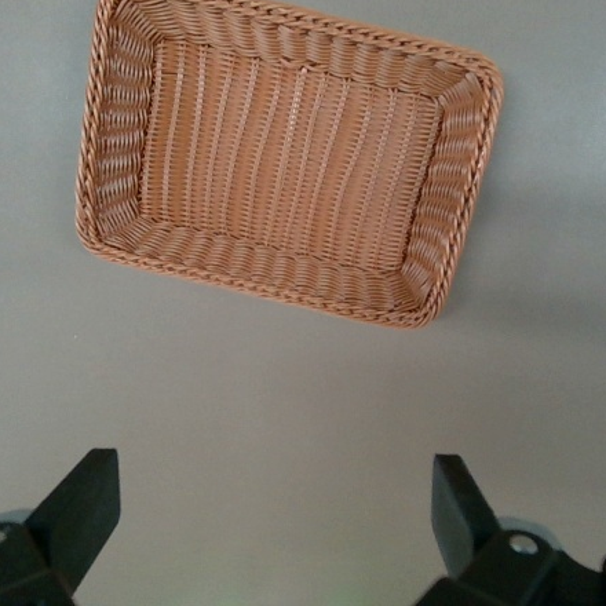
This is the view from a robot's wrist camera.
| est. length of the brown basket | 34 cm |
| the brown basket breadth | 24 cm |
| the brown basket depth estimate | 51 cm |
